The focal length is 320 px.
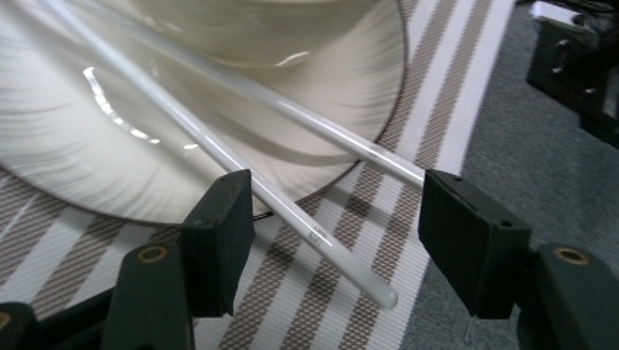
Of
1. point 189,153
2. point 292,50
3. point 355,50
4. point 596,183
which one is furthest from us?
point 596,183

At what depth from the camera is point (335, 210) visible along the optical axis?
149 millimetres

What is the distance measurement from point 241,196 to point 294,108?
70 mm

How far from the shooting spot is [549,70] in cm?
108.1

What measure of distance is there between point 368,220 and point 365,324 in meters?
0.045

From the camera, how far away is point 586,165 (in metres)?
1.019

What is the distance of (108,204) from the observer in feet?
0.339

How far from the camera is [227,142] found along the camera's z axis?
139 millimetres

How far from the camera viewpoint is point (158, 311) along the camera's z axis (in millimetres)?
50

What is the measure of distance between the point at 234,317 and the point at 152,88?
10.1 centimetres

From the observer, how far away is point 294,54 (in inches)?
4.54

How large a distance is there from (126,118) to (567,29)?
153.6 cm

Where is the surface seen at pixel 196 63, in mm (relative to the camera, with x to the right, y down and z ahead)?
(-51, -50, 143)

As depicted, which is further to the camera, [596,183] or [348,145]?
[596,183]

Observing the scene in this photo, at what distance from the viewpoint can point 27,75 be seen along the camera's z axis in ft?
0.403

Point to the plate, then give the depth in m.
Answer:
(94, 146), 0.123 m

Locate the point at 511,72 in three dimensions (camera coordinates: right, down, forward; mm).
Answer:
(679, -343, 1055)

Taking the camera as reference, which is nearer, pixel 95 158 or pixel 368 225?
pixel 95 158
